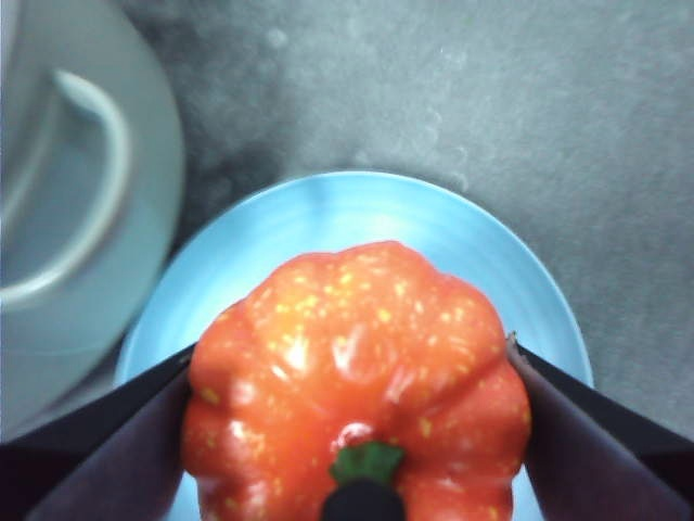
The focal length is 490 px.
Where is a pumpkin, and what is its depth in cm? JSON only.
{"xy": [358, 375], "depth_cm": 9.3}
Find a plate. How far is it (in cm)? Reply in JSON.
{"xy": [326, 212], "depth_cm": 24.3}
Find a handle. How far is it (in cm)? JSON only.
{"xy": [116, 163], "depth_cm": 13.6}
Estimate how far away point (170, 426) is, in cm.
10.4
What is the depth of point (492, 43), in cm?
27.2
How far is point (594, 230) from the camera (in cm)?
24.4
